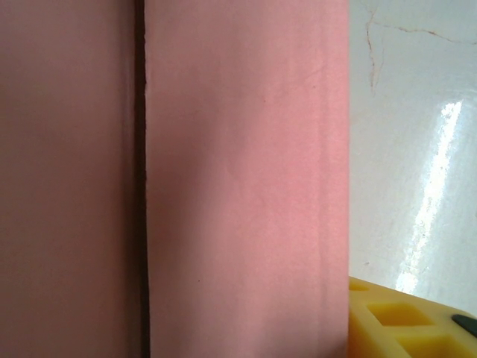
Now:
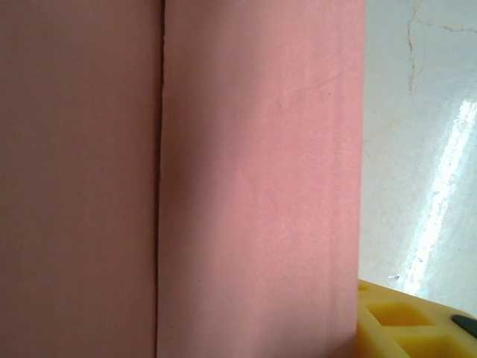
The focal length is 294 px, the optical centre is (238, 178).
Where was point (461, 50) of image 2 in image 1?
[416, 48]
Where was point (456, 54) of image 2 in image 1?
[412, 53]
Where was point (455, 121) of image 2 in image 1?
[414, 114]
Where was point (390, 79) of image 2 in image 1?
[352, 76]
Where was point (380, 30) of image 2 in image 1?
hidden
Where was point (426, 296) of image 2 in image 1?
[396, 282]
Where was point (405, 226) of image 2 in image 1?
[373, 215]
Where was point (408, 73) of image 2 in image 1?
[369, 70]
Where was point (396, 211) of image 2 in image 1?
[363, 201]
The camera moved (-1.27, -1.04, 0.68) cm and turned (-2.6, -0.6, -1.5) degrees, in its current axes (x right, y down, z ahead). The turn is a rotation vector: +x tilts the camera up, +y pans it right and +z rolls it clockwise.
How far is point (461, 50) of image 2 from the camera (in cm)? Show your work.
Same point in image 1: (416, 48)
Lens distortion: small
With the camera's turn undone = (416, 48) rotated by (2.6, 0.6, 1.5) degrees = (428, 36)
Parallax in x = 428 - 461 = -33 px
Pixels from centre = 428 - 238 = 190 px
Depth = (focal length * move right - pixels from centre * move ahead) / parallax = (294 * (-1.27) - 190 * 0.68) / (-33) = (-373.38 - 129.2) / (-33) = -502.58 / (-33) = 15.2 cm
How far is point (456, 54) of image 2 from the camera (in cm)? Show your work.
Same point in image 1: (412, 53)
Lens distortion: small
With the camera's turn undone = (412, 53) rotated by (2.6, 0.6, 1.5) degrees = (423, 41)
Parallax in x = 423 - 456 = -33 px
Pixels from centre = 423 - 238 = 185 px
Depth = (focal length * move right - pixels from centre * move ahead) / parallax = (294 * (-1.27) - 185 * 0.68) / (-33) = (-373.38 - 125.8) / (-33) = -499.18 / (-33) = 15.1 cm
